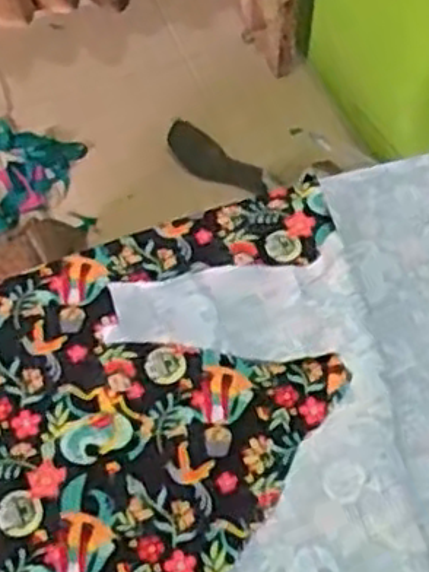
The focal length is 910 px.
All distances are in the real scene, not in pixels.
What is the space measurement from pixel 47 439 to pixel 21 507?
0.045 metres

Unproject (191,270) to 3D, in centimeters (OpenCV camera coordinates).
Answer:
(-1.7, -1.2, 68.3)

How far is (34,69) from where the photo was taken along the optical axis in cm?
169.3

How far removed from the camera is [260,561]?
1.872ft

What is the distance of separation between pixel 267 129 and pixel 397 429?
113.2 centimetres

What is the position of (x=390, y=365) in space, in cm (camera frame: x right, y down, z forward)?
(12.2, 5.4, 63.6)

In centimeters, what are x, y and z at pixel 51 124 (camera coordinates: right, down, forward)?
(-30.3, -30.0, 167.2)

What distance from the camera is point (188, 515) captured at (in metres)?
0.589

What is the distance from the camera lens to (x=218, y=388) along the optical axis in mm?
633

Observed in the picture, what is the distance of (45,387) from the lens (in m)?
0.633

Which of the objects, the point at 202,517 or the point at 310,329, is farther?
the point at 310,329

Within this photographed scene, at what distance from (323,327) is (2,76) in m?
1.215

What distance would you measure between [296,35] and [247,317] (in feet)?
3.543

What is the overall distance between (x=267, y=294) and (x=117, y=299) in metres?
0.110

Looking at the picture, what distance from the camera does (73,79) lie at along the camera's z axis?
171.1 centimetres

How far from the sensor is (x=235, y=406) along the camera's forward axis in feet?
2.059

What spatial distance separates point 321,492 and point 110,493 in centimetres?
13.3

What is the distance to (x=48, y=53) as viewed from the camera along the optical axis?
1709 millimetres

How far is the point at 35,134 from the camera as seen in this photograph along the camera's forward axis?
1.638 metres
